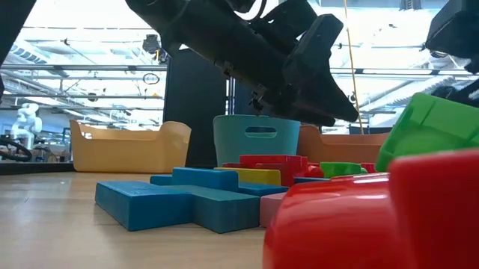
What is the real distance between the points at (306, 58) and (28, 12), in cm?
44.4
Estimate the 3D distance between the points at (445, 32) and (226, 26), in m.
0.203
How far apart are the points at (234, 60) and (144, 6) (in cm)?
11.7
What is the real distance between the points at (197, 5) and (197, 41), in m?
0.033
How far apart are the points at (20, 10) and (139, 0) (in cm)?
25.7
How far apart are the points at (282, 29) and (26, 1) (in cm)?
39.5
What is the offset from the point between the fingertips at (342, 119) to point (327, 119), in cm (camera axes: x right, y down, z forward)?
-1.0, 0.0, 1.8
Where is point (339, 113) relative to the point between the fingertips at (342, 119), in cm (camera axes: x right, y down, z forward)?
-1.6, -0.4, -3.1
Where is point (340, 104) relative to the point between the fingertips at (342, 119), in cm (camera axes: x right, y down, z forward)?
-1.5, -1.2, -3.1
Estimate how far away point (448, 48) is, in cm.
23.5
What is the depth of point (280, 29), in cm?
24.8
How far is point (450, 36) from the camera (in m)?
0.225
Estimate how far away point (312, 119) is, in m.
0.296
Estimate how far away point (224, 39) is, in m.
0.247
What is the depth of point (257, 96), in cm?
28.0
